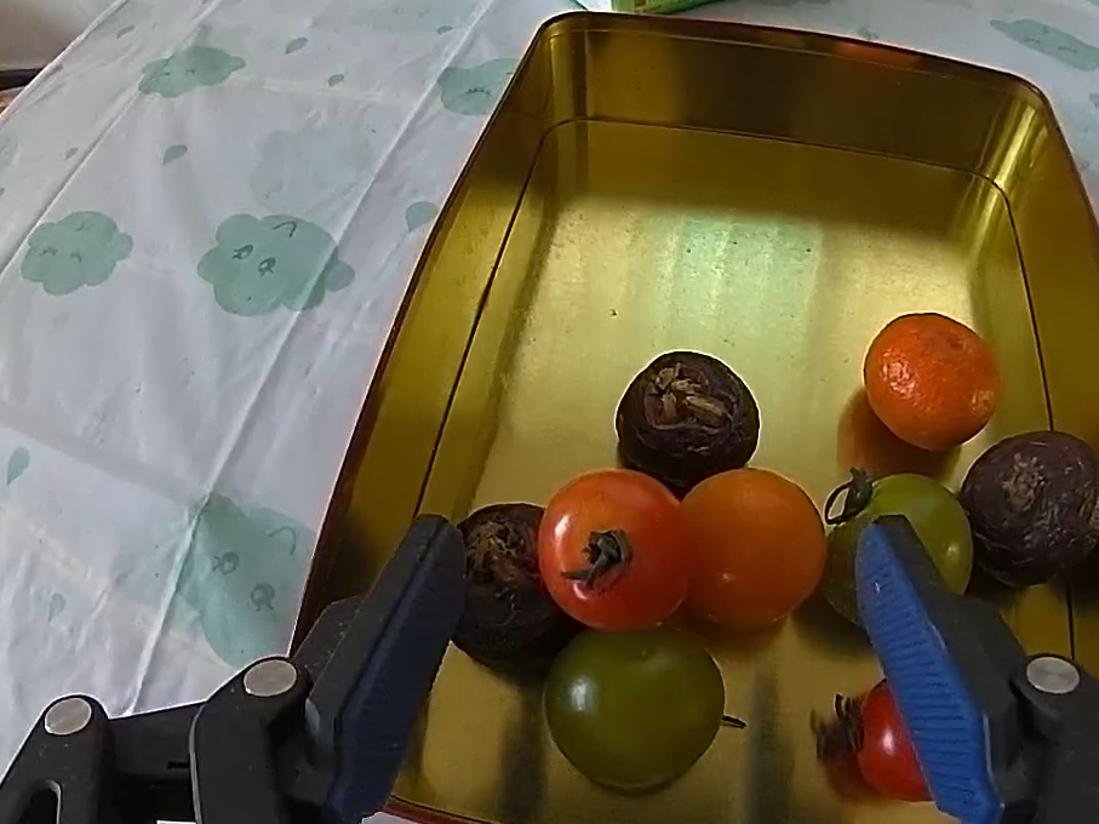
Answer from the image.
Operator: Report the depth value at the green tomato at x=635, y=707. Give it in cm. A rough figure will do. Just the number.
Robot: 13
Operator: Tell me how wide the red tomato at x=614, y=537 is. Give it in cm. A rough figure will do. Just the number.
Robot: 3
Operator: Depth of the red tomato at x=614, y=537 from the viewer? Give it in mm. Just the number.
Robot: 128
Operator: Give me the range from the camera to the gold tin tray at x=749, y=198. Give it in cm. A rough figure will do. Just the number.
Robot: 25
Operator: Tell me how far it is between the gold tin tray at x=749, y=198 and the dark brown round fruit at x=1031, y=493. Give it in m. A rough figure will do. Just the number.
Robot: 0.14
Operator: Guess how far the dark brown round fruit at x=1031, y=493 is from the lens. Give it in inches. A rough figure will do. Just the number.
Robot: 6
